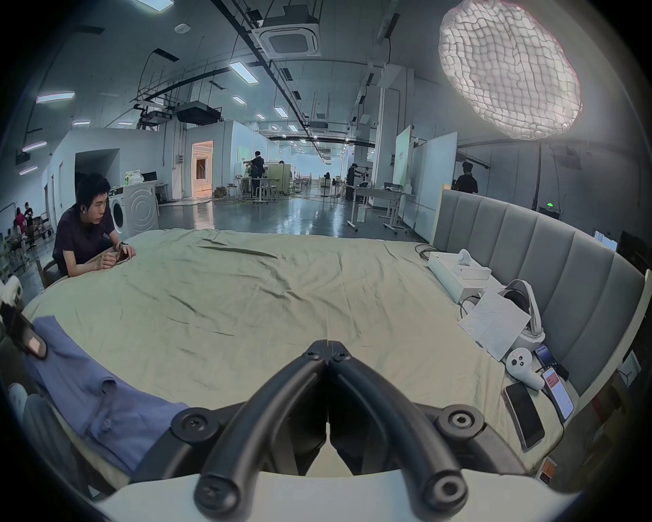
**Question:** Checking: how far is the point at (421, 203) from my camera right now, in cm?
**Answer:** 316.4 cm

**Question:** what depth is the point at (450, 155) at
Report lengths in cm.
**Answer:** 210.4 cm

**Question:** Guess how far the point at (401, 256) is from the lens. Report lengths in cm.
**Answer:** 86.6 cm

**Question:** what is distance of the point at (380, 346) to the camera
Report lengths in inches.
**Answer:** 14.4 in

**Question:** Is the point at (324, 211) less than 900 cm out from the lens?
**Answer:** yes

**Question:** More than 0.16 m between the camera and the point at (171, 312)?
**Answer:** yes

